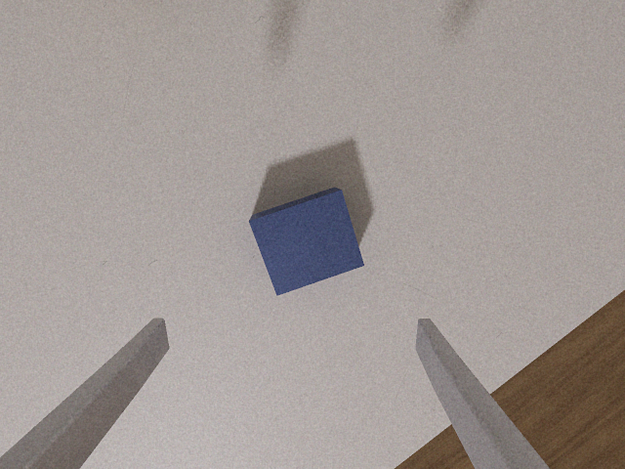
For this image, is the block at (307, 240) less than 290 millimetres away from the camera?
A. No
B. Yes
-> B
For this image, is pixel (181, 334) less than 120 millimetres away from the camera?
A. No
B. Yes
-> A
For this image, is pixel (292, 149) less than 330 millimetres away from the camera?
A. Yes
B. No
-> A
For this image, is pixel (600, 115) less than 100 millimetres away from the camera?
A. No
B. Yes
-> A
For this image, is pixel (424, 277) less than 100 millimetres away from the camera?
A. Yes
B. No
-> B
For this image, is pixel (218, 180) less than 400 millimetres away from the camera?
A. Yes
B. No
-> A
